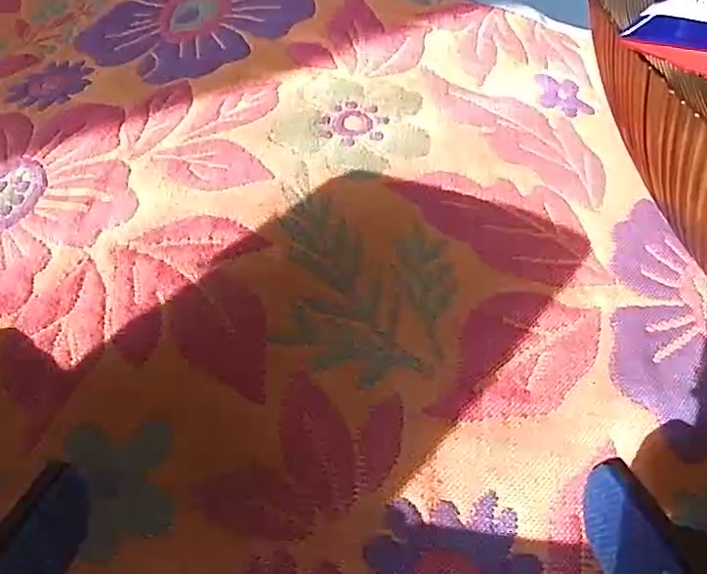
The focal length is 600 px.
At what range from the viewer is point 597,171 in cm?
22.3

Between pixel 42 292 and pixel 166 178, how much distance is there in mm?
60

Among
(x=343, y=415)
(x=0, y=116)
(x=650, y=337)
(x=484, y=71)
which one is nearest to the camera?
(x=343, y=415)

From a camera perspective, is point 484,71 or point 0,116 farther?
point 484,71

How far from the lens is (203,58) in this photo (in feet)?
0.83

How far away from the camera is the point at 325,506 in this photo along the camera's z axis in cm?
12.9

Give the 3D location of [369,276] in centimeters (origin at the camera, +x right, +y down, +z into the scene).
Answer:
(0.5, -0.3, 17.6)

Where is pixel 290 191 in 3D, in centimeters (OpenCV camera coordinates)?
(-2.1, -3.2, 19.8)

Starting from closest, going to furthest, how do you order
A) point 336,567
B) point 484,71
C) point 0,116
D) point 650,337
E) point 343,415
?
point 336,567
point 343,415
point 650,337
point 0,116
point 484,71

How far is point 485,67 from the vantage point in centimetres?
26.0

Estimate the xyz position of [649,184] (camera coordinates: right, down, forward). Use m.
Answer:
(0.089, -0.031, 0.165)

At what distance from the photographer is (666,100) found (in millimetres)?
128

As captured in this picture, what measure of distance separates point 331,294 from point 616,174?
0.13 metres

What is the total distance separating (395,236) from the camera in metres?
0.19

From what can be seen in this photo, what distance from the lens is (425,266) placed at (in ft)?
0.59

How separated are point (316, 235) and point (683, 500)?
0.432 ft

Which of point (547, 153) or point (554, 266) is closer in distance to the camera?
point (554, 266)

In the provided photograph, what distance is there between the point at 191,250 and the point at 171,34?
5.75 inches

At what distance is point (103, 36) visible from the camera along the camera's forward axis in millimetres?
266

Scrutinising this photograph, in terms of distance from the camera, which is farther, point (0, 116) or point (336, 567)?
point (0, 116)

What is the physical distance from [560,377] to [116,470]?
4.61 inches

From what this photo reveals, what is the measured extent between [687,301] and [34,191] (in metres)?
0.23

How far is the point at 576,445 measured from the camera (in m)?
0.14
